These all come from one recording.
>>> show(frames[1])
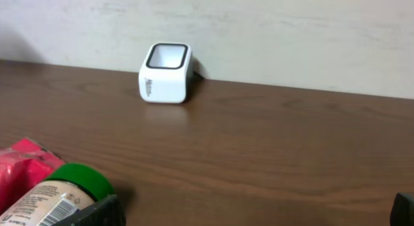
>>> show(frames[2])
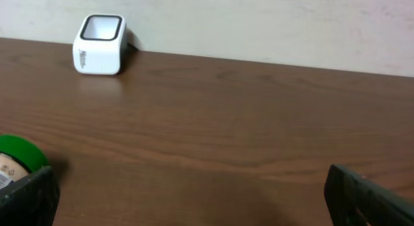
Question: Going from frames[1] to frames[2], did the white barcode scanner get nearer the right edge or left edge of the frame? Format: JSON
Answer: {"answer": "left edge"}

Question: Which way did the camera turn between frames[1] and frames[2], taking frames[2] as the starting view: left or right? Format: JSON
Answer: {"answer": "left"}

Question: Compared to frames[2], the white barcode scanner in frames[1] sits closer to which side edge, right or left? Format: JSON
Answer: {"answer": "right"}

